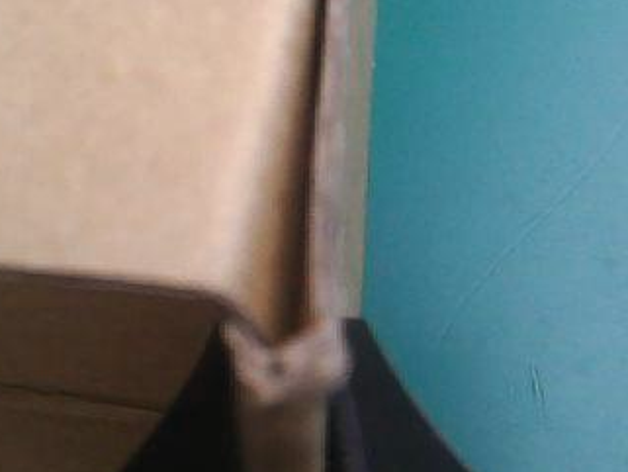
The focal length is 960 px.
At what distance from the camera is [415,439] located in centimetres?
9.3

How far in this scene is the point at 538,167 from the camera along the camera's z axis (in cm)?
25.9

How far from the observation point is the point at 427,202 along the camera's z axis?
0.262 metres

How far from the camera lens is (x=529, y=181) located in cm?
25.8

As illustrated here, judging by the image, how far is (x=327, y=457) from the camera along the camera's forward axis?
9.6cm

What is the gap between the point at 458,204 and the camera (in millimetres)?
260

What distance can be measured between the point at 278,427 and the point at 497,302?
0.528ft

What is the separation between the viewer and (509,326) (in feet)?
0.807

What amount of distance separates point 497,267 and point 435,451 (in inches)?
6.50

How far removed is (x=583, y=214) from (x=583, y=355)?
36 mm

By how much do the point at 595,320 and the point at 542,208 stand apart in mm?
31

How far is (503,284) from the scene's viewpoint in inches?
9.84

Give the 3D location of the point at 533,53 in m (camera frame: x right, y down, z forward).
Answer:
(0.062, -0.051, 0.271)

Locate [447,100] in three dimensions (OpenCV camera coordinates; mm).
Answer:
(38, -38, 271)

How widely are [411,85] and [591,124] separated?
0.050 m

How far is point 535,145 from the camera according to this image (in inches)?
10.28

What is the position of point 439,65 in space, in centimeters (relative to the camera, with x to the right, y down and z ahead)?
(3.6, -4.9, 27.6)
